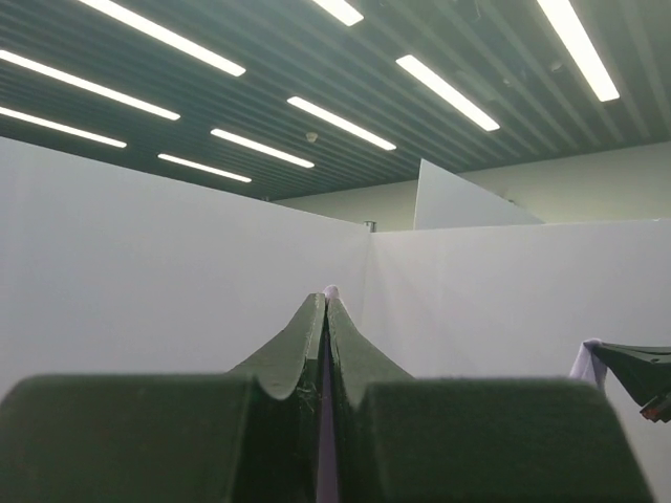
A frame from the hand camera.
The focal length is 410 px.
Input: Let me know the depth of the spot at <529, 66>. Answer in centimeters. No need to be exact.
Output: 237 centimeters
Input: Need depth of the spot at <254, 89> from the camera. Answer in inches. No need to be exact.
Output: 113 inches
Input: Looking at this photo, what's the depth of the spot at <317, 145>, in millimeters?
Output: 3763 millimeters
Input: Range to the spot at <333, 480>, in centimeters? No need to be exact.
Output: 7 centimeters
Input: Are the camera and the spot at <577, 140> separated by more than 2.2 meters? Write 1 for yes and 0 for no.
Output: 1
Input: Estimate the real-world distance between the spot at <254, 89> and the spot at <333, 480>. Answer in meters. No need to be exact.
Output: 3.08 meters
